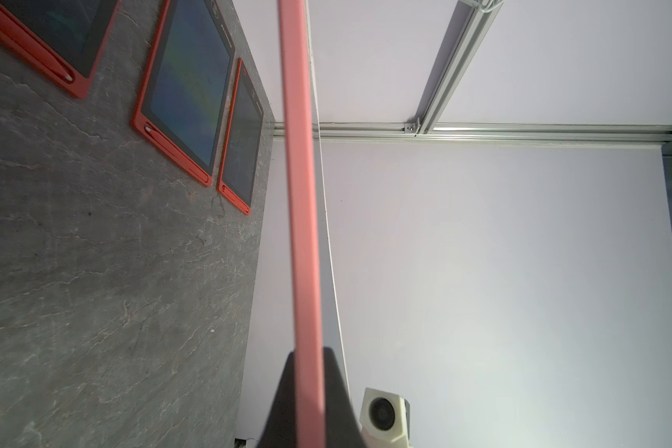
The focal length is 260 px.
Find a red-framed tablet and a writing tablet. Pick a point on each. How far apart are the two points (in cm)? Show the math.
Red-framed tablet: pixel (177, 116), depth ~ 28.8 cm
Writing tablet: pixel (245, 115), depth ~ 48.0 cm
Offset across the image ~ 7.8 cm
Depth offset = 48.0 - 28.8 = 19.2 cm
Distance = sqrt(offset across the image**2 + depth offset**2) = sqrt(7.8**2 + 19.2**2) = 20.7 cm
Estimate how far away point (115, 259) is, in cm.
22.1
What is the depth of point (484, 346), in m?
0.590
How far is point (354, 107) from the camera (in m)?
0.659
